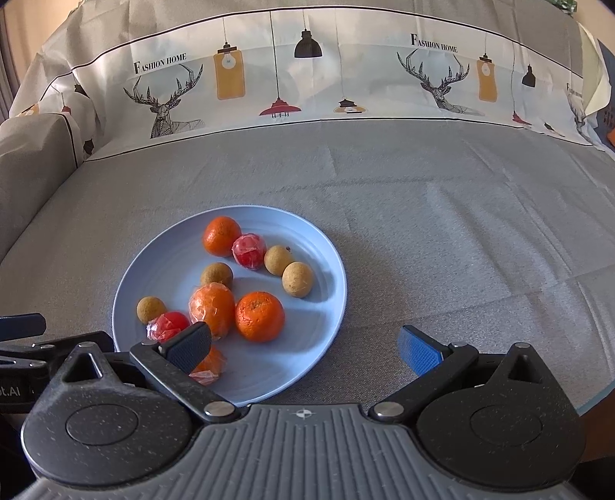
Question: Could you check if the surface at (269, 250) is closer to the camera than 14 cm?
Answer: Nope

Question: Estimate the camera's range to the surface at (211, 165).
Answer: Roughly 40.8 cm

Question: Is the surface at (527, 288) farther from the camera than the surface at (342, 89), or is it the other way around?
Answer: The surface at (342, 89)

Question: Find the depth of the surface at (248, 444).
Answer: Roughly 4.6 cm

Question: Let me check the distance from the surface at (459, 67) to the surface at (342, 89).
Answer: Roughly 30.8 cm

